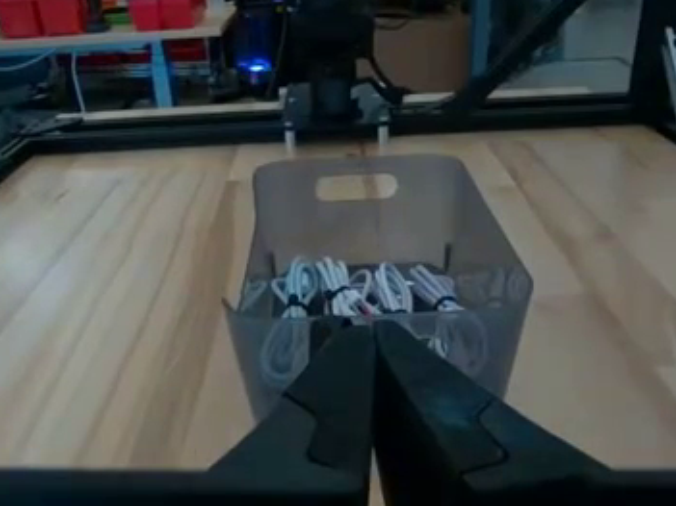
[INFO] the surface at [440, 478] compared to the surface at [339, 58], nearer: the surface at [440, 478]
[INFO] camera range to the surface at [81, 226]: 558 mm
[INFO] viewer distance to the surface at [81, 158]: 729 mm
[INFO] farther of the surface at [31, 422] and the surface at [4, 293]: the surface at [4, 293]
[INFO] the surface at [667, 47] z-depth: 700 mm
